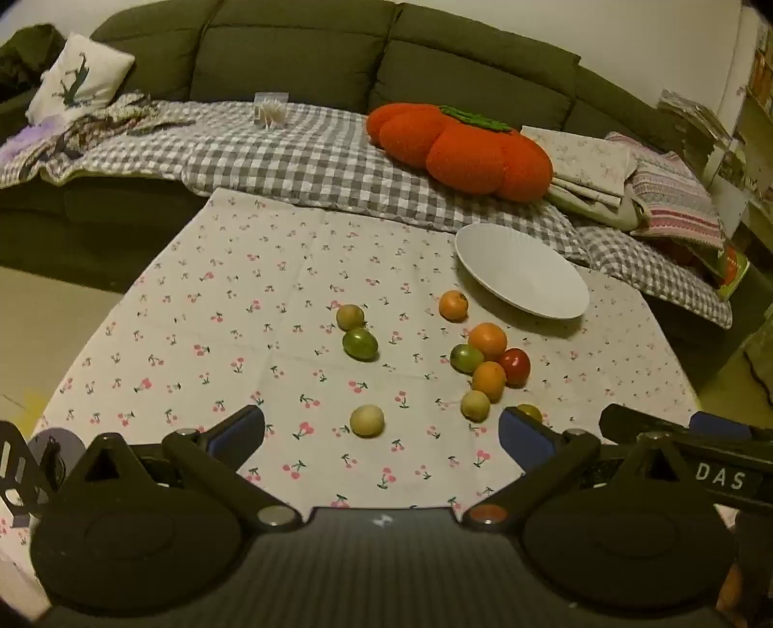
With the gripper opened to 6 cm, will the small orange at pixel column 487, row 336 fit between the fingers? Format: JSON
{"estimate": true}
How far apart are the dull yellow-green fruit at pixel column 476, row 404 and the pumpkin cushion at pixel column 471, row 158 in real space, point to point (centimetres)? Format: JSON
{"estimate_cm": 38.8}
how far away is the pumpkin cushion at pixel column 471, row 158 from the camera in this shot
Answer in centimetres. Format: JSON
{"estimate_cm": 50.6}
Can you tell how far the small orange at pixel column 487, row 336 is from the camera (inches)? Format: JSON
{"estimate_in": 14.3}
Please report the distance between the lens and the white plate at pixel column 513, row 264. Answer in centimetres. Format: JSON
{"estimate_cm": 52.4}
